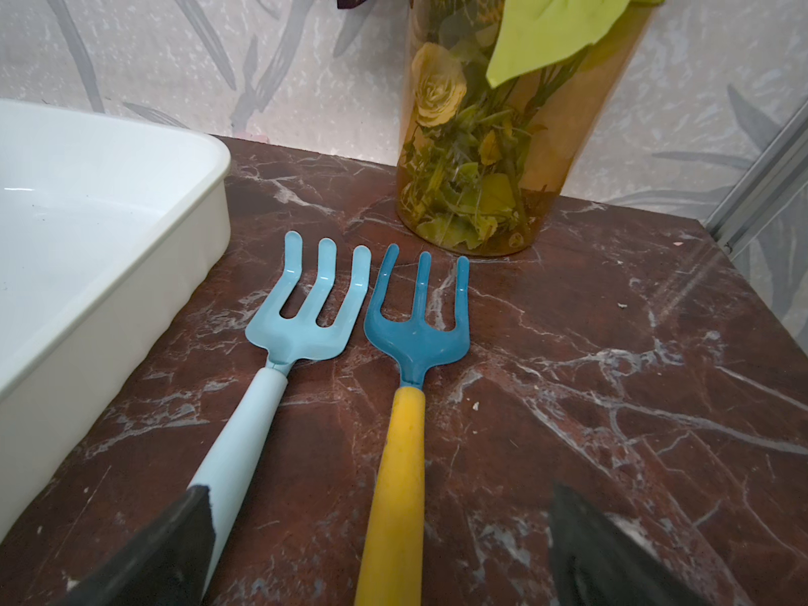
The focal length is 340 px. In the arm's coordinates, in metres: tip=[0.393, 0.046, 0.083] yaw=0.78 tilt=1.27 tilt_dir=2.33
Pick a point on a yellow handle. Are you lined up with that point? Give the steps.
Yellow handle: pixel (389, 579)
Going straight down, the gripper lands at: (368, 554)
Error right in the picture ~ 0.008 m
Error up in the picture ~ -0.008 m
Picture right, in the arm's axes = (cos(yaw), sin(yaw)) = (cos(0.78), sin(0.78)) = (0.711, 0.703)
Picture up, in the arm's axes = (-sin(yaw), cos(yaw)) = (-0.703, 0.711)
Move = error right * picture right + error up * picture up = 0.008 * (0.711, 0.703) + (-0.008) * (-0.703, 0.711) = (0.011, 0.000) m
New position = tip + move = (0.393, 0.046) + (0.011, 0.000) = (0.404, 0.046) m
Length of the move = sqrt(0.011**2 + 0.000**2) = 0.011 m
Lined up (within 0.02 m)? 0.011 < 0.02, so yes
